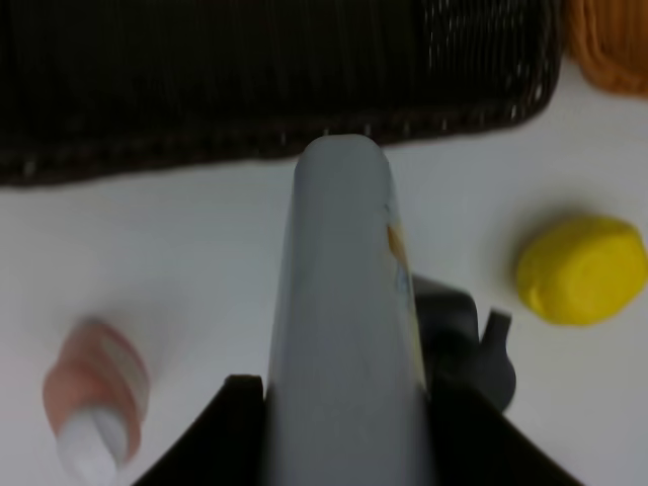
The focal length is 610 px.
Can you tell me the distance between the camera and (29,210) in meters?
0.34

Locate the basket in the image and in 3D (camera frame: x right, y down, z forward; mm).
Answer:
(203, 81), at (-69, -90, 336)

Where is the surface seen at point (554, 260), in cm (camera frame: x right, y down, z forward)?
(13.8, 0.8, 38.0)

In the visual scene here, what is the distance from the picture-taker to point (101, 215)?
1.132 ft

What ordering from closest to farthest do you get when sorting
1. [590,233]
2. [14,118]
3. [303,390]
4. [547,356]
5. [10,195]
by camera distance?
[303,390]
[14,118]
[10,195]
[590,233]
[547,356]

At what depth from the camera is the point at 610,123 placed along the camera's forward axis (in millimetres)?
426

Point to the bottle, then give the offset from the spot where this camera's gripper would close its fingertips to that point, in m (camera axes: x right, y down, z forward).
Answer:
[344, 304], offset (0.000, -0.019, -0.008)

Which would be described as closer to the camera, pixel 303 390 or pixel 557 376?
pixel 303 390

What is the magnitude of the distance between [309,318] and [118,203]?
261mm

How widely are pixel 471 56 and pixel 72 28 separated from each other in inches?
8.18

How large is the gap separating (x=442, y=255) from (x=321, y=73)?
0.469ft

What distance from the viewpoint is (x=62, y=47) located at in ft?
1.04

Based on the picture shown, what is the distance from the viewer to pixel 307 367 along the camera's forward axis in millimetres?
106

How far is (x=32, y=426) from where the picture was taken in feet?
1.16

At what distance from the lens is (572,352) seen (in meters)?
0.45

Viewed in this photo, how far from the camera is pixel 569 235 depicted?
38.6cm

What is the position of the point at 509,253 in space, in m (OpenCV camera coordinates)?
(0.123, 0.004, 0.422)

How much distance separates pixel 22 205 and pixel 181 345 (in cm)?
11.7

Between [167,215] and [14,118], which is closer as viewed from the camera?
[14,118]
